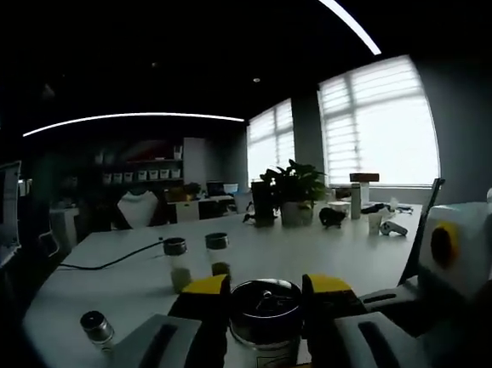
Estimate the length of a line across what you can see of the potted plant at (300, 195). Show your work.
Actual size: about 32.3 cm
Endpoints: (288, 167), (311, 219)
Apparent size = sqrt((311 - 288)^2 + (219 - 167)^2) = 57 px
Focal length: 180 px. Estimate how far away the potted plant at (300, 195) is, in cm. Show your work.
Distance from the camera = focal length * actual size / apparent size = 180 * 32.3 / 57 = 102.0 cm
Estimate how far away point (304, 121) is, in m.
2.830
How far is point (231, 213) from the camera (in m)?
2.621
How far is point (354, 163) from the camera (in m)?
2.254
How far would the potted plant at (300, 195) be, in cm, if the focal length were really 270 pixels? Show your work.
Distance from the camera = focal length * actual size / apparent size = 270 * 32.3 / 57 = 153.0 cm
